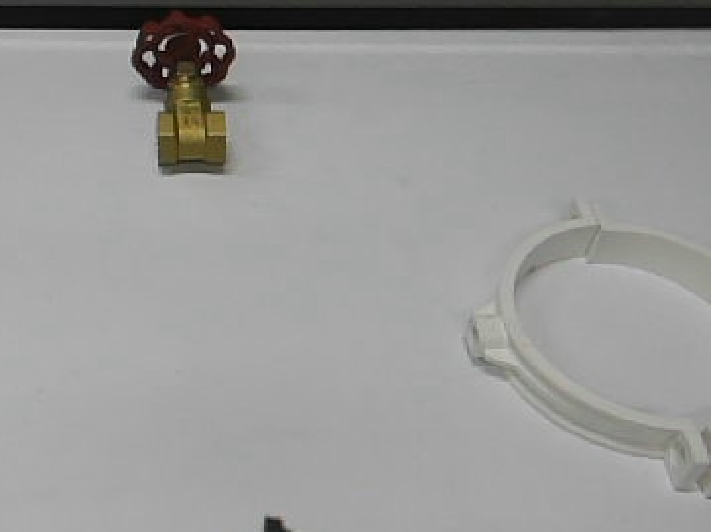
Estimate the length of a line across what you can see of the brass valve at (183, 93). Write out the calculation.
Actual size ≈ 7.2 cm
Edges: (183, 14), (183, 160)
Size in pixels = 160 - 14 = 146 px
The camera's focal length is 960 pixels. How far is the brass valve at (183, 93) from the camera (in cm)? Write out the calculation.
Depth = focal length × actual size / size in pixels = 960 × 7.2 / 146 = 47.3 cm
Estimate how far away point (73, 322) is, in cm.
41.7
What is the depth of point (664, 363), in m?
0.424
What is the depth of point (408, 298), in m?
0.439
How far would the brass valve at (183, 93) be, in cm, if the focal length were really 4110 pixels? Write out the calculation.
Depth = focal length × actual size / size in pixels = 4110 × 7.2 / 146 = 202.7 cm
